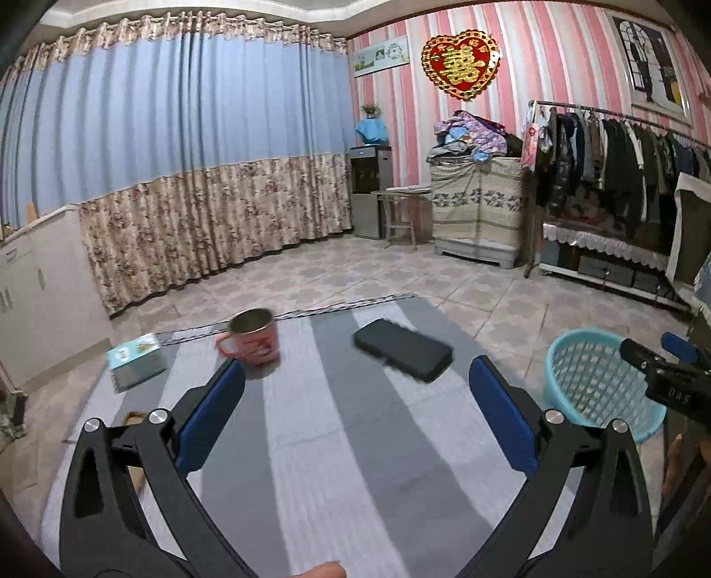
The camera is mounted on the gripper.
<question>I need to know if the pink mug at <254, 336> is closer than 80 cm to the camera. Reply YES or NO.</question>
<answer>YES</answer>
